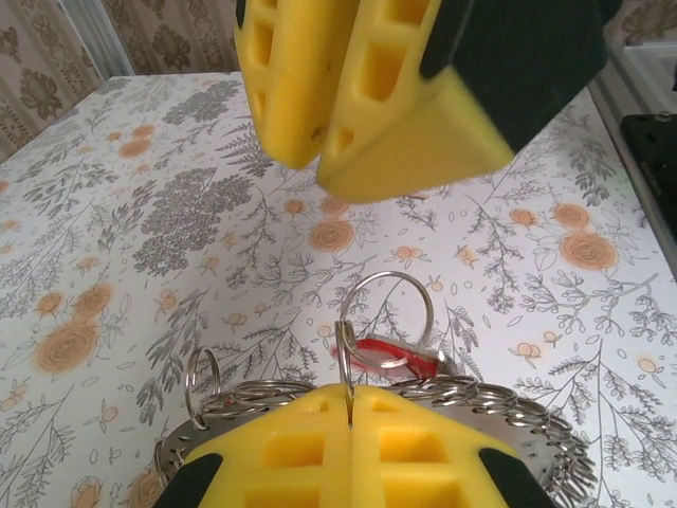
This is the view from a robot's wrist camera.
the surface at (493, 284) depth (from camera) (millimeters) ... 302
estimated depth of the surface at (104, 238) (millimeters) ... 389
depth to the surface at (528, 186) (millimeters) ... 372
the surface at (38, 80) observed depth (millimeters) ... 597
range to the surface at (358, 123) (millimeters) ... 80
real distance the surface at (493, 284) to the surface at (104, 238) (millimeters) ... 351
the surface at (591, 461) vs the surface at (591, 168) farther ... surface at (591, 168)
